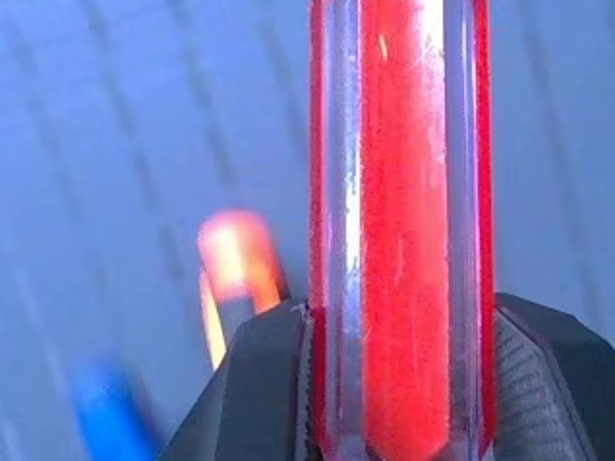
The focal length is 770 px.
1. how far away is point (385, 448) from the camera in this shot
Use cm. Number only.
8.7
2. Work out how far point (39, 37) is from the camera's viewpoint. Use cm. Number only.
23.4
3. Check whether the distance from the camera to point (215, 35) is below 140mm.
No.
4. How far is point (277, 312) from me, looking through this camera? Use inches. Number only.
3.6
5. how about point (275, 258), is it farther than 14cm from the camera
Yes.
